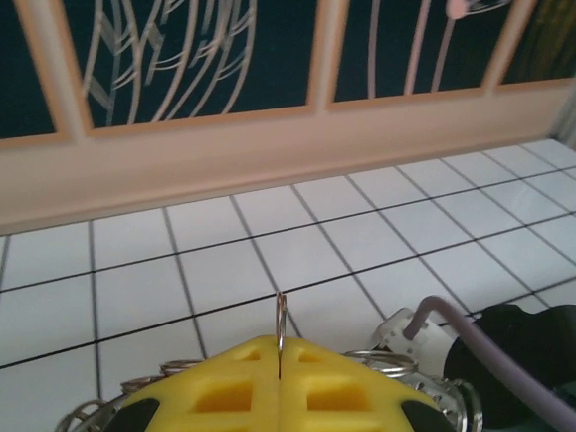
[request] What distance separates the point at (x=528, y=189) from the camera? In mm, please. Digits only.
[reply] 674
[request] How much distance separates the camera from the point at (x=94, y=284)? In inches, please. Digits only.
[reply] 17.6
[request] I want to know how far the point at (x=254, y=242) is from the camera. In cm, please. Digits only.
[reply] 52.2
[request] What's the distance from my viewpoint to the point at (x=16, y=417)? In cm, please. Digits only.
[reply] 33.1
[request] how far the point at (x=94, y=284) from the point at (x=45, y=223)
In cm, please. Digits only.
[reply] 14.4
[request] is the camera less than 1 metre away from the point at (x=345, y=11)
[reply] yep
